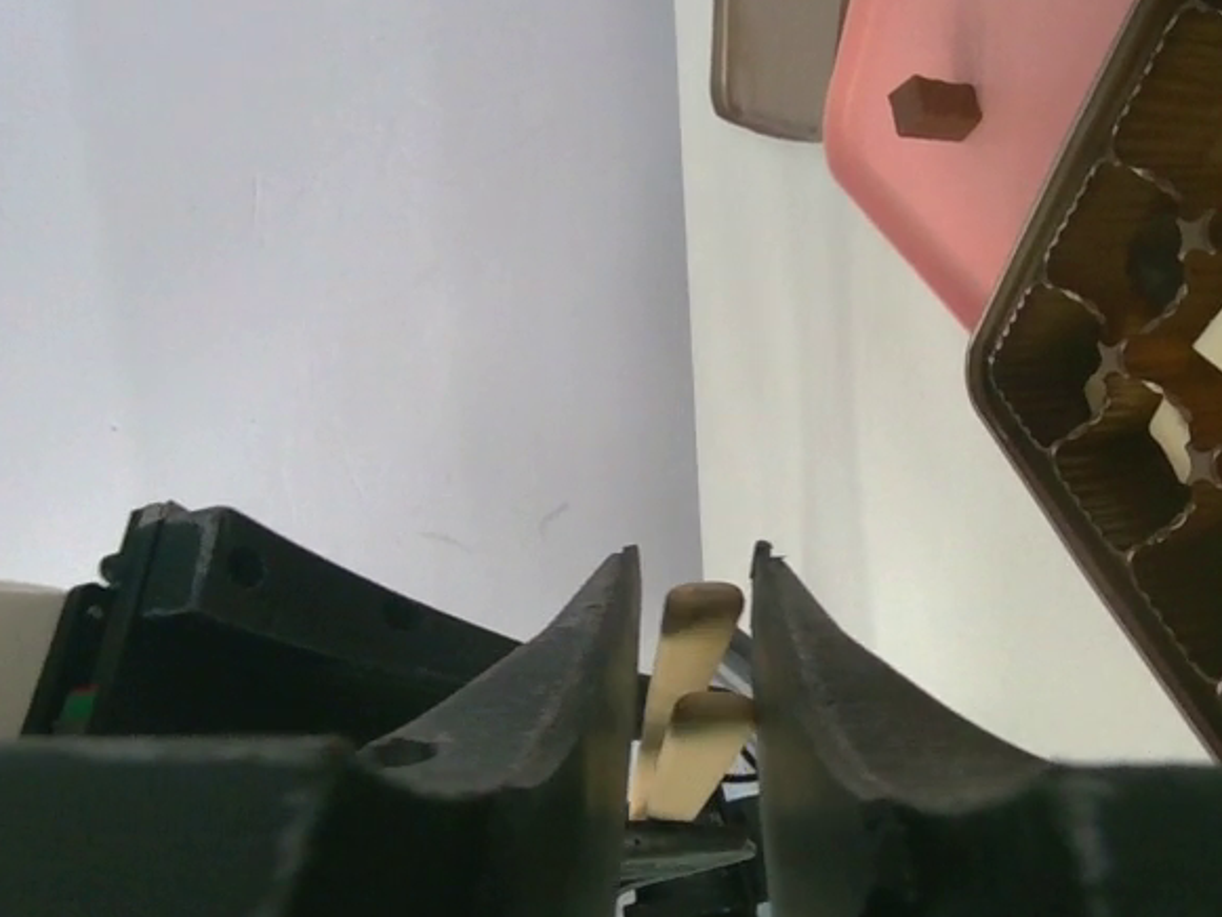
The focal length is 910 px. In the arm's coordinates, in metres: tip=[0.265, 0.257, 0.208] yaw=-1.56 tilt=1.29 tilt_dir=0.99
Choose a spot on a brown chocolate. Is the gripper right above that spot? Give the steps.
Brown chocolate: pixel (934, 106)
Spot straight below the gripper: (694, 568)
Offset right in the image: about -0.218 m (measured parallel to the ground, though from here the point appears right of the landing spot)
Offset up in the image: about 0.085 m
Image right, in the arm's axes = (cos(yaw), sin(yaw)) = (cos(-1.56), sin(-1.56)) = (0.011, -1.000)
Image up, in the arm's axes = (-sin(yaw), cos(yaw)) = (1.000, 0.011)
Move = offset right * image right + offset up * image up = -0.218 * (0.011, -1.000) + 0.085 * (1.000, 0.011) = (0.083, 0.219) m
Target = tip + move = (0.265, 0.257) + (0.083, 0.219) = (0.348, 0.476) m
Distance to move = sqrt(0.083^2 + 0.219^2) = 0.234 m
Lined up (within 0.02 m)? 0.234 >= 0.02, so no
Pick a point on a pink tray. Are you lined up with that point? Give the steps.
Pink tray: pixel (1002, 24)
Spot straight below the gripper: (694, 568)
Offset right in the image: about -0.212 m (measured parallel to the ground, though from here the point appears right of the landing spot)
Offset up in the image: about 0.117 m
Image right, in the arm's axes = (cos(yaw), sin(yaw)) = (cos(-1.56), sin(-1.56)) = (0.011, -1.000)
Image up, in the arm's axes = (-sin(yaw), cos(yaw)) = (1.000, 0.011)
Move = offset right * image right + offset up * image up = -0.212 * (0.011, -1.000) + 0.117 * (1.000, 0.011) = (0.115, 0.213) m
Target = tip + move = (0.265, 0.257) + (0.115, 0.213) = (0.380, 0.470) m
Distance to move = sqrt(0.115^2 + 0.213^2) = 0.242 m
Lined up (within 0.02 m)? 0.242 >= 0.02, so no
